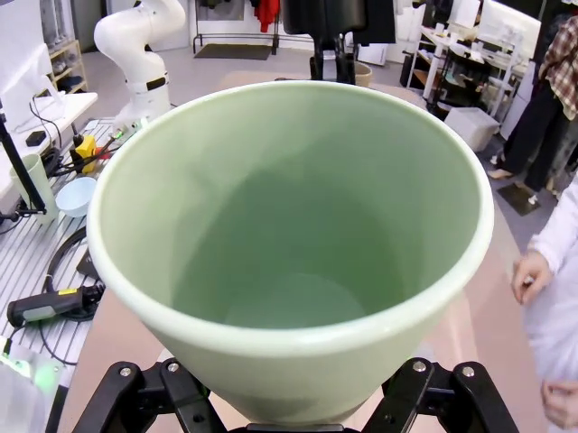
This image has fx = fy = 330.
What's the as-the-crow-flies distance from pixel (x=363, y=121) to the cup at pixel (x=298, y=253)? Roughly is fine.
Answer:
About 7 cm.
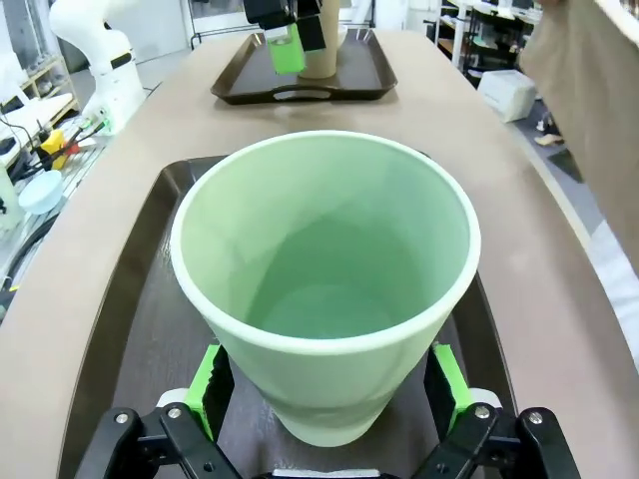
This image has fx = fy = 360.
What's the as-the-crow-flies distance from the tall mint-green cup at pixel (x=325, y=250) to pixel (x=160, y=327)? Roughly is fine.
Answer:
About 18 cm.
